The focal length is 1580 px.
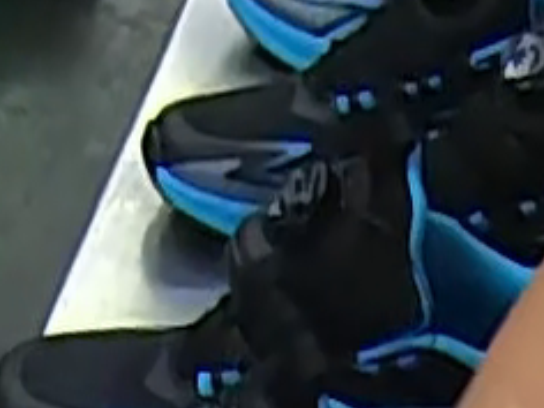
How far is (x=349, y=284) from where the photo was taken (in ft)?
1.59

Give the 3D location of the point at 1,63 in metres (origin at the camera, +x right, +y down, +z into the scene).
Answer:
(-0.141, -0.073, 0.821)

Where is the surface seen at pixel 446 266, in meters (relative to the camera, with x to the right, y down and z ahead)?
(0.059, 0.021, 0.536)

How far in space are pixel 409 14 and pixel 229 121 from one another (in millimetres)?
95

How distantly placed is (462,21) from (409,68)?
1.25 inches

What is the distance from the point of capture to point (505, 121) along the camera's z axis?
0.58 metres

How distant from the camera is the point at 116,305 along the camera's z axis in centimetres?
66.2

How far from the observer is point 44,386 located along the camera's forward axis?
535 mm

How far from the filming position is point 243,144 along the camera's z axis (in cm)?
66.5

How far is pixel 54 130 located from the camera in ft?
2.52

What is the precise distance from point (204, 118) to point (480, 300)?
18.0cm

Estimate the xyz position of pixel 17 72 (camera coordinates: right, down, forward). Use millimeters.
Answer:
(-132, -68, 821)

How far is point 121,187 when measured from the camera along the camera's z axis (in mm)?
717

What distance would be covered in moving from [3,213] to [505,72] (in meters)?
0.26

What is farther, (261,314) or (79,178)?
(79,178)

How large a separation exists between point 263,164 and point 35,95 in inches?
7.40

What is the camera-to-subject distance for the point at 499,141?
0.58 m

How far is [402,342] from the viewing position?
19.07 inches

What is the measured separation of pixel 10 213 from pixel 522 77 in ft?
0.88
